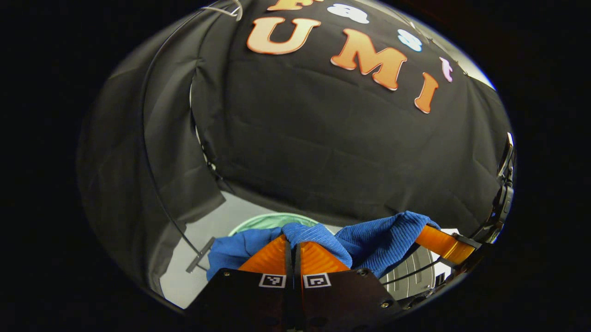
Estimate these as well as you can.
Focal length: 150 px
[request] Tell me how far into the scene the green hamper at (268, 221) sits, measured from the camera. In inches, please. No need to be exact. Number only.
[reply] 16
[request] Looking at this photo, what's the depth of the spot at pixel (312, 268) (inches)? No need to be exact. Number only.
[reply] 3
[request] What's the depth to the spot at pixel (224, 117) (inches)? No need to be exact. Number only.
[reply] 26
